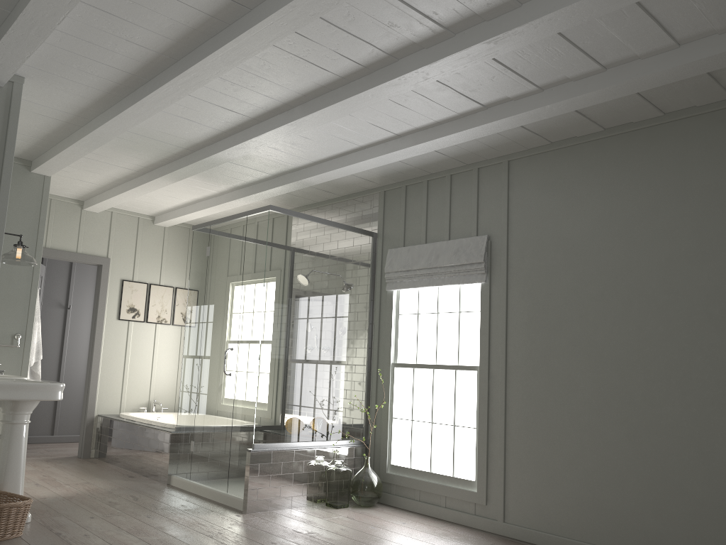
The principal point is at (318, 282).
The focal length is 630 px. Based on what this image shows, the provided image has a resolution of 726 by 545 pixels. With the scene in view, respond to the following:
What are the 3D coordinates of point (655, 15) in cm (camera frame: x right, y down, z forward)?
(156, -124, 291)

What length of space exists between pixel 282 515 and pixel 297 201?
10.3ft

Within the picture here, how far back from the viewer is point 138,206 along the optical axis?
7.02 meters

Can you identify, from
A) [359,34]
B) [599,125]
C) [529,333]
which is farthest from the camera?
[529,333]

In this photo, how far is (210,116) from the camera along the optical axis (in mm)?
4366

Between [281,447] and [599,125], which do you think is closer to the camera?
[599,125]

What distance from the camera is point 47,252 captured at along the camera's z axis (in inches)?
261

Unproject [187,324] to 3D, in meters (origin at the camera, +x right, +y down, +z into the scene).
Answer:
(-1.21, 0.39, 5.75)

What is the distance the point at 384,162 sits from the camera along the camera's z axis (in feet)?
15.8

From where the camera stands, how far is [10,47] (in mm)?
3346

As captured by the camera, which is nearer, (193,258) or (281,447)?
(281,447)

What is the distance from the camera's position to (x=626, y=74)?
11.0 ft

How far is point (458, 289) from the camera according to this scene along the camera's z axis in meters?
5.03

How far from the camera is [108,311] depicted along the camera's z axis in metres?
7.04

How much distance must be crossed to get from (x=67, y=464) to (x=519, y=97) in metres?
5.40

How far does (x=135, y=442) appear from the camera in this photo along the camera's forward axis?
611 centimetres

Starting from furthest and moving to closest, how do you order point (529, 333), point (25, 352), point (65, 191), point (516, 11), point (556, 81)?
point (65, 191), point (25, 352), point (529, 333), point (556, 81), point (516, 11)

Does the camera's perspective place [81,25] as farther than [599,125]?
No

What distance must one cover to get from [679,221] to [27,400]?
418 cm

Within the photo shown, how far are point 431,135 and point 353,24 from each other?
1.38m

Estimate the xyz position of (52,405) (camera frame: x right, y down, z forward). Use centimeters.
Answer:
(-333, 154, 783)

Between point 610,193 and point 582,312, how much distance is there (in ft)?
2.65

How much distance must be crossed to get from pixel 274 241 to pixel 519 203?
6.24 feet
